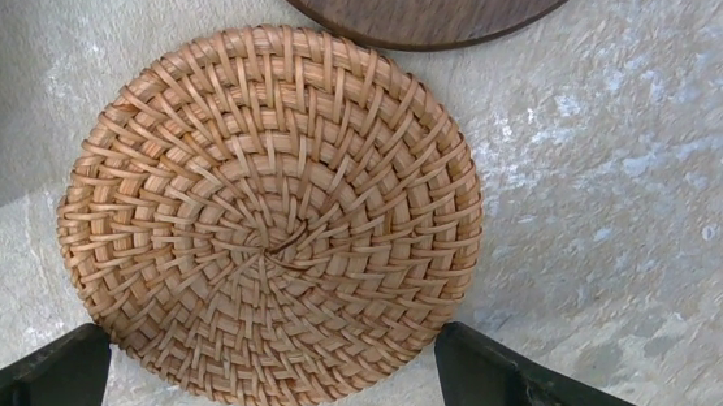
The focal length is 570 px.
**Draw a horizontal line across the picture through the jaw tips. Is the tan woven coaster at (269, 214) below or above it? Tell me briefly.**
In the picture, the tan woven coaster at (269, 214) is above the jaw tips.

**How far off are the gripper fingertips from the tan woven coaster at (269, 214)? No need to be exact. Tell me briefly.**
It measures 35mm.

